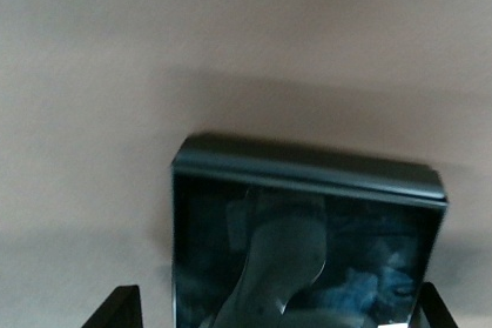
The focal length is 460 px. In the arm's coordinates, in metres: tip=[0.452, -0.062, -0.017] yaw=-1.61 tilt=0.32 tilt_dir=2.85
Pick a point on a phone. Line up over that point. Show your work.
Phone: at (305, 275)
Going straight down, the gripper lands at: (275, 292)
Error right in the picture ≈ 0.014 m
Error up in the picture ≈ 0.035 m
Picture right, in the arm's axes = (cos(yaw), sin(yaw)) = (cos(-1.61), sin(-1.61)) = (-0.039, -0.999)
Picture up, in the arm's axes = (-sin(yaw), cos(yaw)) = (0.999, -0.039)
Move = error right × picture right + error up × picture up = 0.014 × (-0.039, -0.999) + 0.035 × (0.999, -0.039) = (0.034, -0.015) m
Goal = tip + move = (0.452, -0.062) + (0.034, -0.015) = (0.486, -0.077) m
Distance to move = √(0.034² + (-0.015)²) = 0.037 m
Lined up before moving (within 0.02 m)? 0.037 ≥ 0.02, so no
